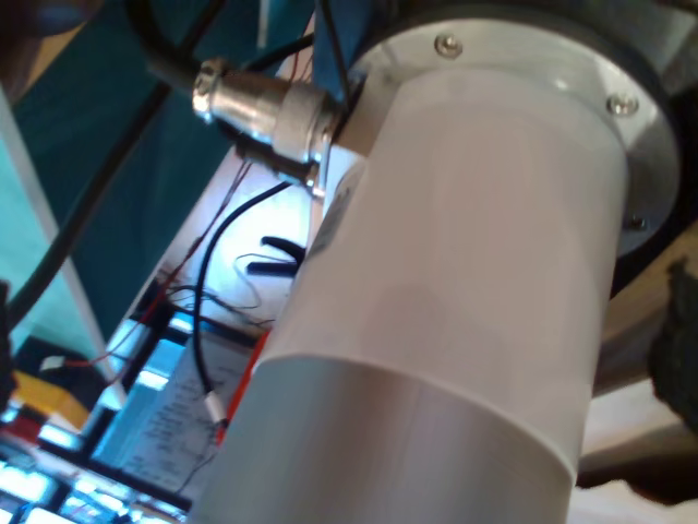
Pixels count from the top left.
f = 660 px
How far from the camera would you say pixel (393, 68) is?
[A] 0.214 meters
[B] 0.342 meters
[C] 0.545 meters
[A] 0.214 meters

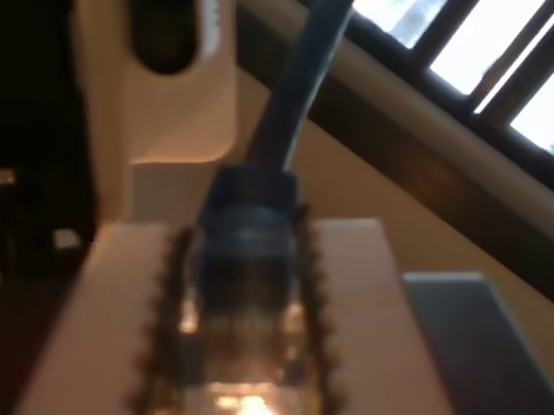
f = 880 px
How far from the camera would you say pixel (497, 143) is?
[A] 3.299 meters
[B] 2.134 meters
[A] 3.299 meters

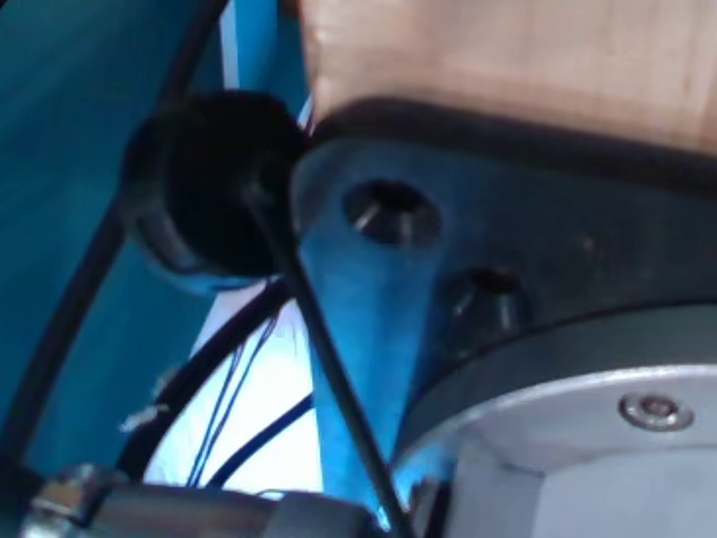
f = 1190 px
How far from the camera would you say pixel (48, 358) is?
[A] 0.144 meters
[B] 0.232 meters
[B] 0.232 meters

